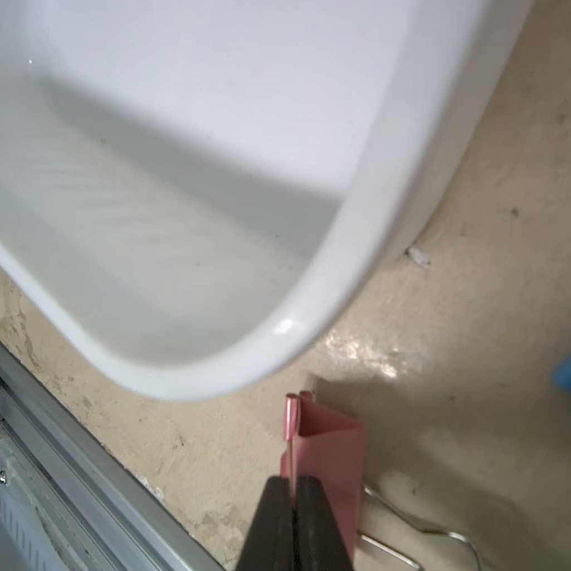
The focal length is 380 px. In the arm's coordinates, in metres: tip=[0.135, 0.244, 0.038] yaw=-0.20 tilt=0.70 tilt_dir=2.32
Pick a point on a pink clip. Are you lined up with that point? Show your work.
Pink clip: at (328, 449)
Where the gripper would land if lowered vertically: (345, 452)
Gap right in the image ≈ 0.004 m
Gap up in the image ≈ 0.010 m
Image right, in the arm's axes = (cos(yaw), sin(yaw)) = (cos(-0.20), sin(-0.20)) = (0.980, -0.199)
Image up, in the arm's axes = (-sin(yaw), cos(yaw)) = (0.199, 0.980)
Move = gap right * image right + gap up * image up = 0.004 * (0.980, -0.199) + 0.010 * (0.199, 0.980) = (0.006, 0.009) m
Target = tip + move = (0.135, 0.244) + (0.006, 0.009) = (0.141, 0.253) m
Distance to move = sqrt(0.006^2 + 0.009^2) = 0.011 m
Lined up (within 0.02 m)? 0.011 < 0.02, so yes
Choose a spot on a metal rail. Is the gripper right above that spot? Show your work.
Metal rail: at (69, 430)
Where the gripper would land if lowered vertically: (345, 452)
Gap right in the image ≈ -0.191 m
Gap up in the image ≈ -0.044 m, ignoring height (the point only appears above the landing spot because of the viewpoint)
Image right, in the arm's axes = (cos(yaw), sin(yaw)) = (cos(-0.20), sin(-0.20)) = (0.980, -0.199)
Image up, in the arm's axes = (-sin(yaw), cos(yaw)) = (0.199, 0.980)
Move = gap right * image right + gap up * image up = -0.191 * (0.980, -0.199) + (-0.044) * (0.199, 0.980) = (-0.196, -0.005) m
Target = tip + move = (0.135, 0.244) + (-0.196, -0.005) = (-0.061, 0.239) m
Distance to move = sqrt((-0.196)^2 + (-0.005)^2) = 0.196 m
Lined up (within 0.02 m)? 0.196 >= 0.02, so no
